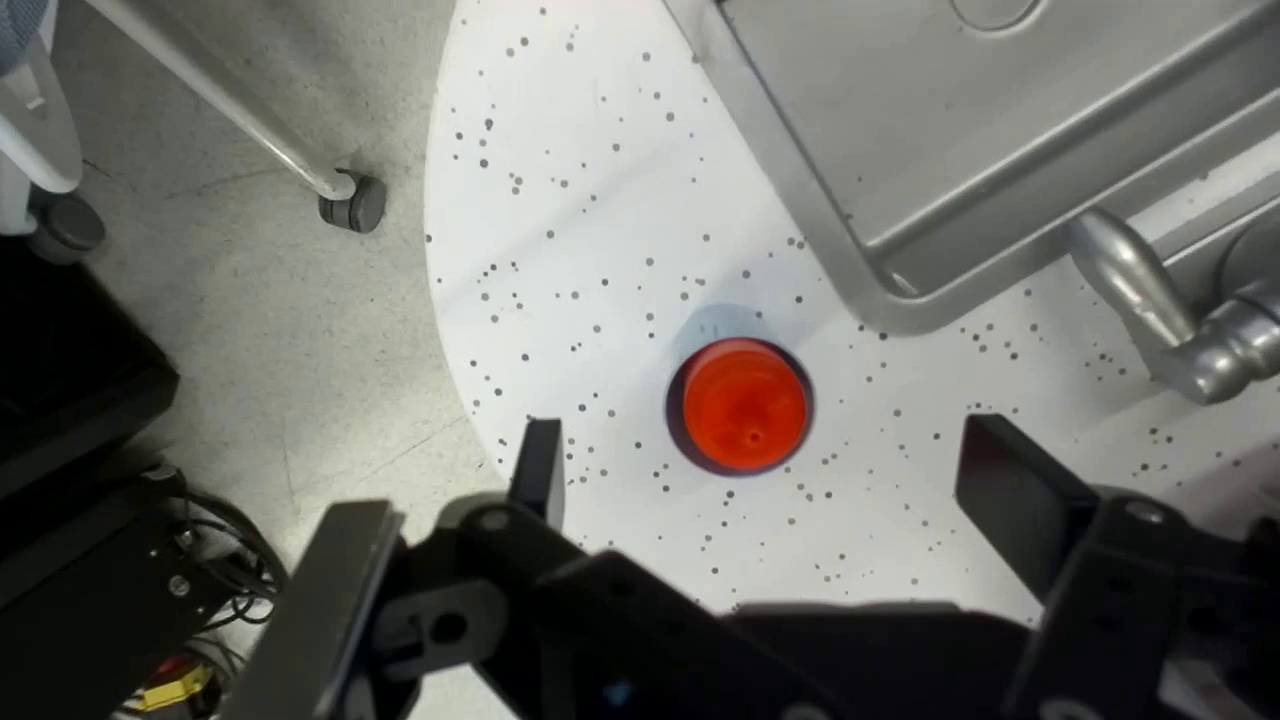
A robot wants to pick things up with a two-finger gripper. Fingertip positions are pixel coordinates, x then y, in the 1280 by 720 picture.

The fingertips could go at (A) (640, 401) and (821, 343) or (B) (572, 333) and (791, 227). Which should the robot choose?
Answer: A

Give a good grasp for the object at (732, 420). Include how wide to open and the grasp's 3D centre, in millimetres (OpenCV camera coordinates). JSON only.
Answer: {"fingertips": [[630, 405], [846, 377]], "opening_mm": 68, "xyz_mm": [31, 10, 230]}

